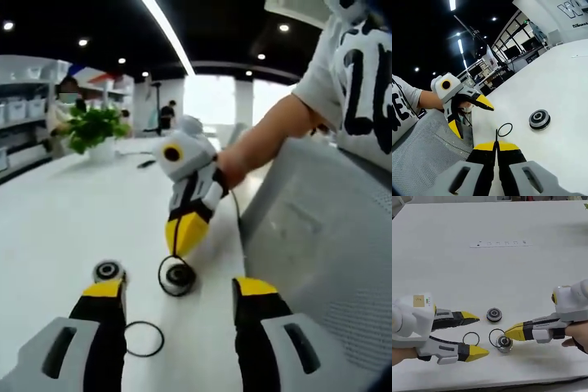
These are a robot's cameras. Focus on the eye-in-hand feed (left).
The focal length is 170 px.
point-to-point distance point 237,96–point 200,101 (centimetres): 106
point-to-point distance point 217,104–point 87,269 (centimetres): 493
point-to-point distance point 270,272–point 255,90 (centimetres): 504
